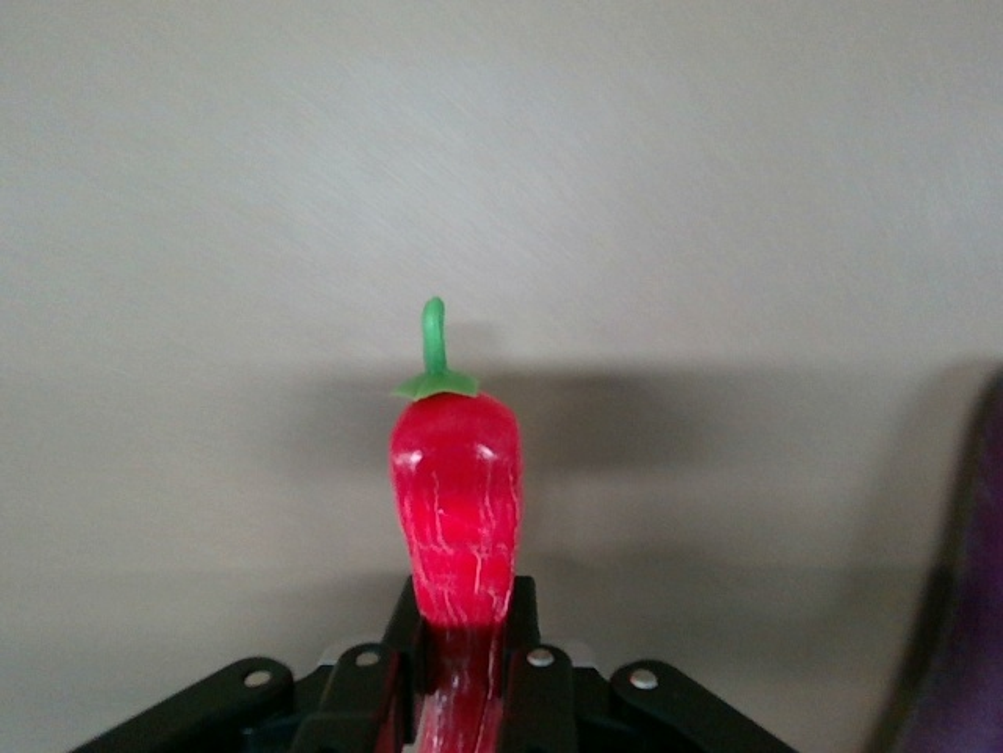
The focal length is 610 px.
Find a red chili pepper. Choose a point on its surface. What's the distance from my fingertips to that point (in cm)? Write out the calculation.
Where the fingertips would meet: at (468, 613), depth ≈ 16.4 cm
Red chili pepper: at (455, 440), depth ≈ 12.2 cm
Ahead = object depth - fingertip depth = 12.2 - 16.4 = -4.2 cm
Right of the fingertips ≈ 0.0 cm
Down from the fingertips ≈ -5.1 cm
Distance = sqrt(ahead^2 + right^2 + down^2) = sqrt((-4.2)^2 + 0.0^2 + (-5.1)^2) = 6.6 cm
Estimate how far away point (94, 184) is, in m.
0.162
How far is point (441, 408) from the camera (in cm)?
12.5
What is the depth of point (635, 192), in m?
0.161
